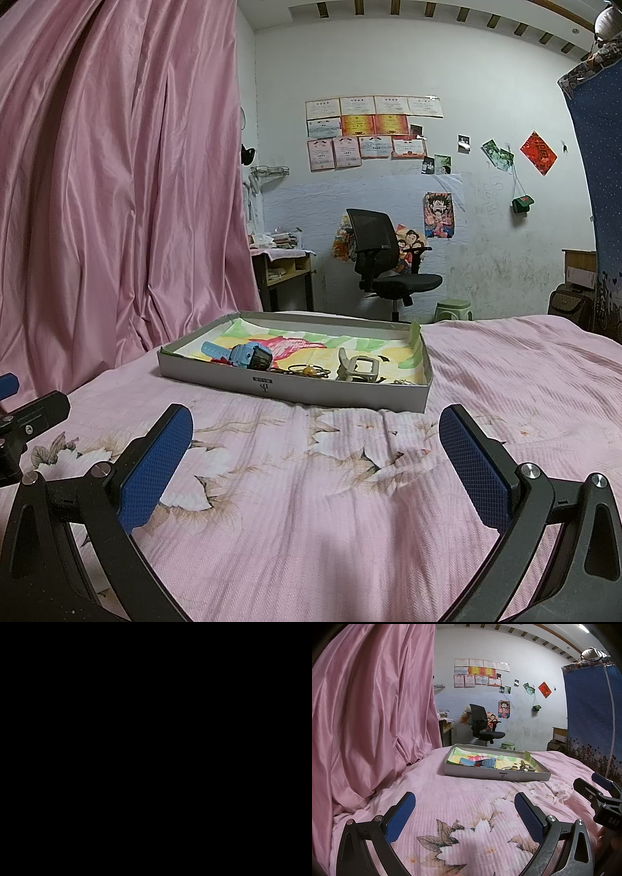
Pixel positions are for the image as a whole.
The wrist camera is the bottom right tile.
What's the range from the camera to pixel 502,689? A rough figure will do.
2.0 m
Is the bed @ 467,808 more than 0.35 m from where the picture was taken? (yes/no)
no
Taking depth into account, what's the distance between the tray @ 496,775 and pixel 444,702? A rough figure will do.
2.1 m
Tell me how far into the scene the tray @ 496,775 sits, measured from the camera. A rough figure will do.
0.3 m
Distance to pixel 475,661 exceeds distance to pixel 427,852 by how much? A rough figure will do.
1.7 m
Next, the distance between pixel 502,689 and pixel 475,661. A rough figure will do.
0.8 m
distance from camera to pixel 514,677? A rough figure will do.
1.9 m
